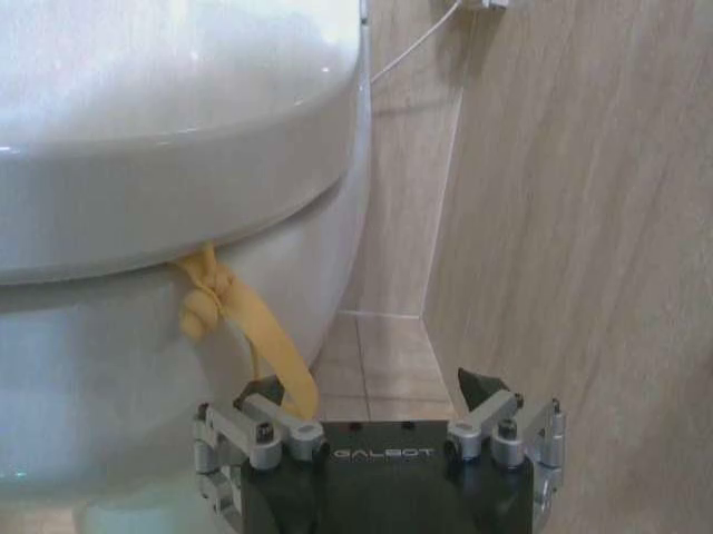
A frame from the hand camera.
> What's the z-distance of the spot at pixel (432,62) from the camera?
76.5 cm
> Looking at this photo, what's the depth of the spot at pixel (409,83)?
77.5 cm
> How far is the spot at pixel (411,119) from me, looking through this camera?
79.7 cm
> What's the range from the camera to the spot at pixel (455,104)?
79.4 cm
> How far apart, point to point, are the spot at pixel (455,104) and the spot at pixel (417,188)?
16.0 cm
